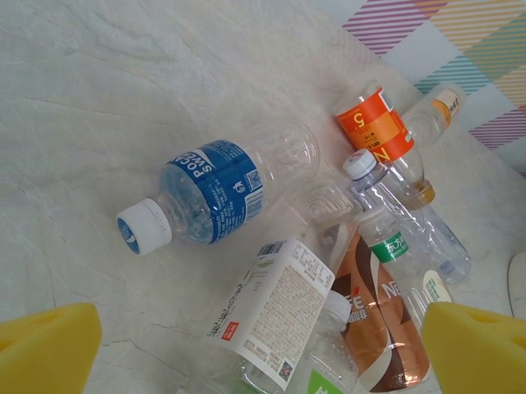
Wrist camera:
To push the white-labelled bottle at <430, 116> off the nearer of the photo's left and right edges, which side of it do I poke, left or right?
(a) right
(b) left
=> b
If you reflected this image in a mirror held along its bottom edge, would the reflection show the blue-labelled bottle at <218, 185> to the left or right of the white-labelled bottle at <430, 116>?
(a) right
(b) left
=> b
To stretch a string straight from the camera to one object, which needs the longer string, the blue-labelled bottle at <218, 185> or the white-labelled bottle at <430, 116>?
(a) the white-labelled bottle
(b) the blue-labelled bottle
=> a
